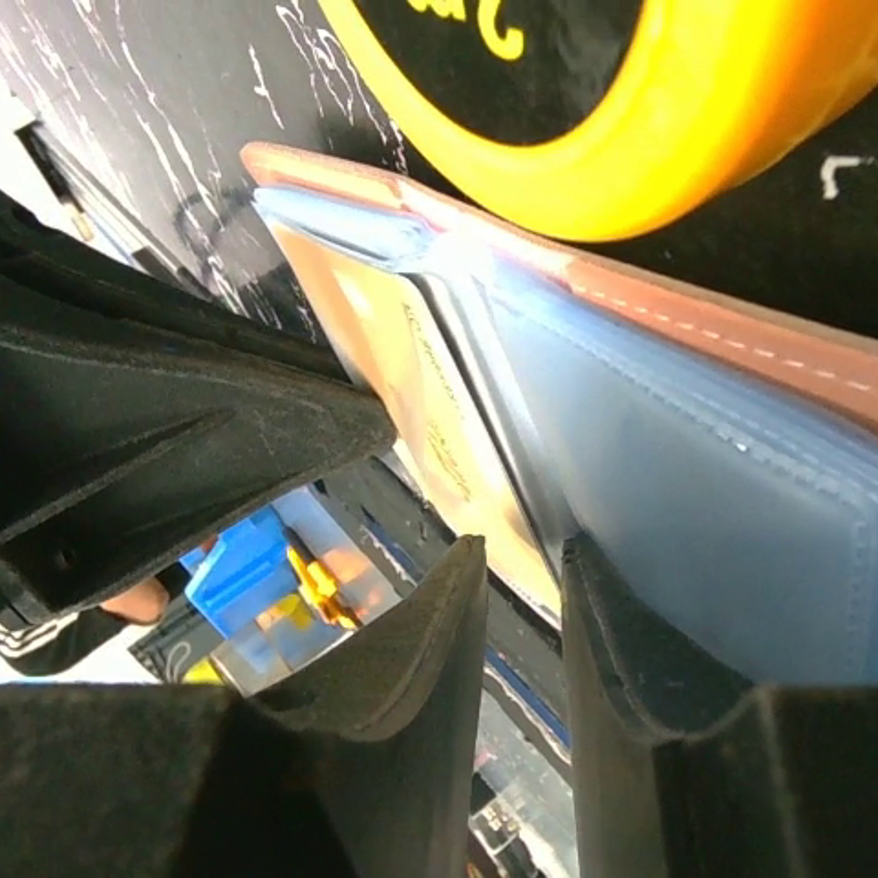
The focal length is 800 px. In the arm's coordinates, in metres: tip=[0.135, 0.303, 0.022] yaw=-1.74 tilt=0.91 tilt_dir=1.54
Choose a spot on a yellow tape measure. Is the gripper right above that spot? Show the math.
Yellow tape measure: at (597, 108)
Spot straight below the gripper: (536, 537)
Gap right in the image ≈ 0.021 m
Gap up in the image ≈ 0.105 m
Image right, in the arm's axes = (cos(yaw), sin(yaw)) = (cos(-1.74), sin(-1.74)) = (-0.168, -0.986)
Image up, in the arm's axes = (-sin(yaw), cos(yaw)) = (0.986, -0.168)
Move = gap right × image right + gap up × image up = 0.021 × (-0.168, -0.986) + 0.105 × (0.986, -0.168) = (0.100, -0.038) m
New position = tip + move = (0.135, 0.303) + (0.100, -0.038) = (0.235, 0.265) m
Length of the move = √(0.100² + (-0.038)²) = 0.107 m
Lined up (within 0.02 m)? 0.107 ≥ 0.02, so no
